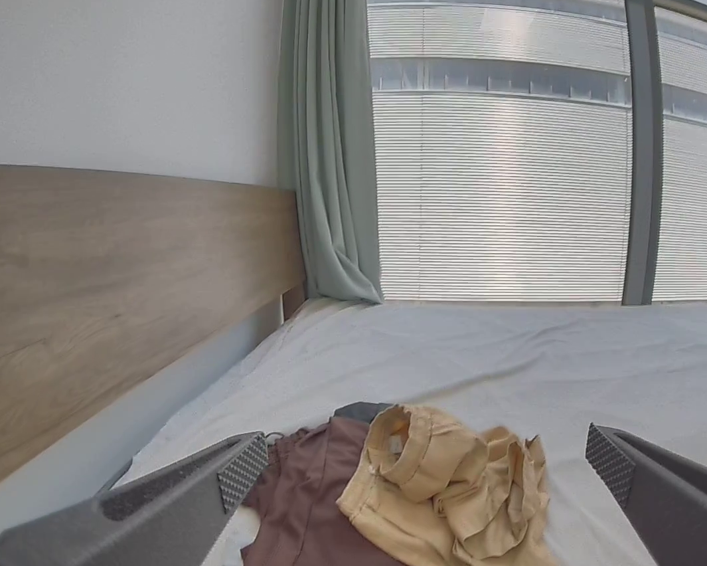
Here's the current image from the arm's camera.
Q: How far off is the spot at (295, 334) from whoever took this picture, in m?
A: 1.130 m
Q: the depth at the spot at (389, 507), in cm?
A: 39.3 cm
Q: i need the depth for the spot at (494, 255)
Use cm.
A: 147.2 cm
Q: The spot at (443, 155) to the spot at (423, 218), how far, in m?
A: 0.294 m
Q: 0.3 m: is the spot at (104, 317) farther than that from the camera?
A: yes
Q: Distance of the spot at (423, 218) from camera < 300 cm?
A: yes
